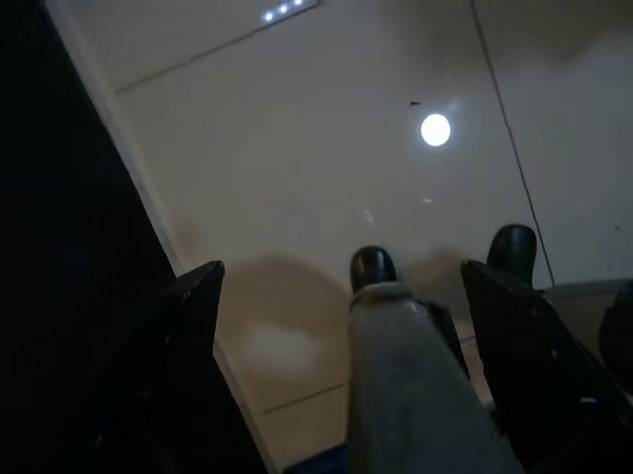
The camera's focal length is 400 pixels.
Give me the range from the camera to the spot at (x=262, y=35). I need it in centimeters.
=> 58.9 cm
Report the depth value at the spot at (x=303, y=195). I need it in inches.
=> 24.7 in
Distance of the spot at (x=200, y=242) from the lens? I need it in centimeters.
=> 64.5 cm
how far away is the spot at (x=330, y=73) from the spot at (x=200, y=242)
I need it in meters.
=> 0.332 m
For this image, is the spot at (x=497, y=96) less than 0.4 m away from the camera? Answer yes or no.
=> no
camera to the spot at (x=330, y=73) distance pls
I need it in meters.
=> 0.597 m
